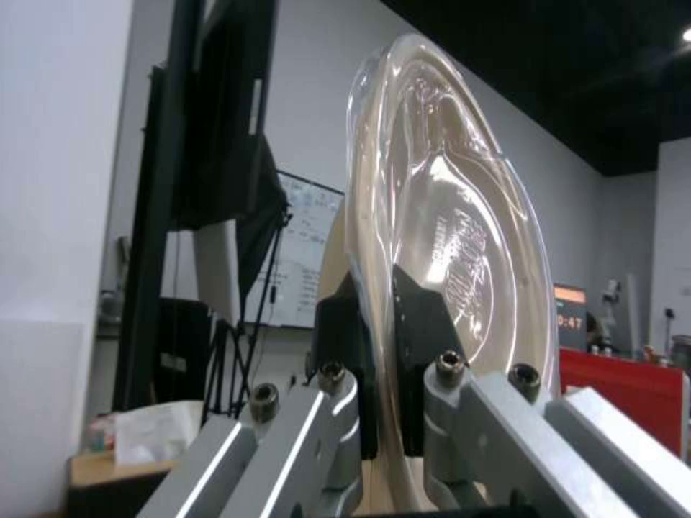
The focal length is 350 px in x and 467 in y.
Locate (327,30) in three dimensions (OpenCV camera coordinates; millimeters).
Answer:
(-157, -1435, 2862)

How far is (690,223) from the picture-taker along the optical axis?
13.904ft

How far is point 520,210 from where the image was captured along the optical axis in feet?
0.59

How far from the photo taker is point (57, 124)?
498mm

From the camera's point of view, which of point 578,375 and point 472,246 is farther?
point 578,375

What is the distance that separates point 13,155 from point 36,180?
0.03 meters

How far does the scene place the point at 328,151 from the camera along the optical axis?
285.2 centimetres

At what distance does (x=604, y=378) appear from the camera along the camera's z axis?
378mm

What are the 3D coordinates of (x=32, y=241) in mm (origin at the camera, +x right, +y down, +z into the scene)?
(-442, -22, 482)

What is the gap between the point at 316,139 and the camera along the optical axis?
279.8 cm

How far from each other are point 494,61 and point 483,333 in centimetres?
441.6

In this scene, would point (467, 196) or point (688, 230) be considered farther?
point (688, 230)

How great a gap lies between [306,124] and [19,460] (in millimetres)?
2499

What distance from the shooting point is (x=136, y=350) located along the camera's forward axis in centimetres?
70.8

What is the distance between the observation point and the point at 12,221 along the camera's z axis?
0.47 meters

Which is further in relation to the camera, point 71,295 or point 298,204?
point 298,204

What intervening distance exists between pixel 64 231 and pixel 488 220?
22.94 inches
